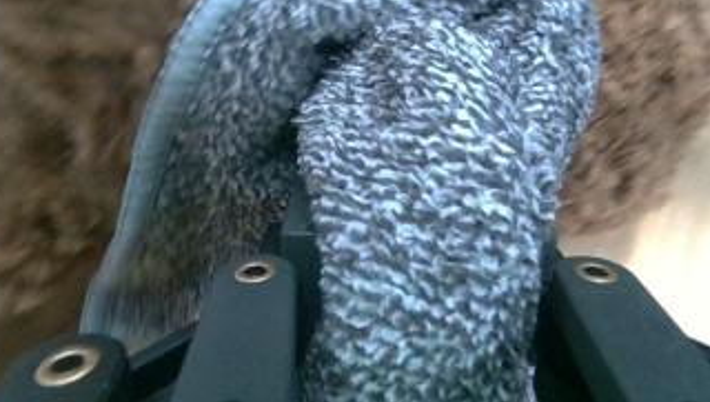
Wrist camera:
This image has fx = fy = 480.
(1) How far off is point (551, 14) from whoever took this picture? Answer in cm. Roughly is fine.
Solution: 9 cm.
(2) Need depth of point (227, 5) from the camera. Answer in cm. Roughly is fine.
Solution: 10 cm.
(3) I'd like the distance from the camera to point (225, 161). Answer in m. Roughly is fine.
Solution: 0.10 m.
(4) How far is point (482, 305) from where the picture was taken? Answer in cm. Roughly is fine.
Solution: 7 cm.
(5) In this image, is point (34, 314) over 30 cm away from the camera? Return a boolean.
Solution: False
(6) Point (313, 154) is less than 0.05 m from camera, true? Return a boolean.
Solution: False
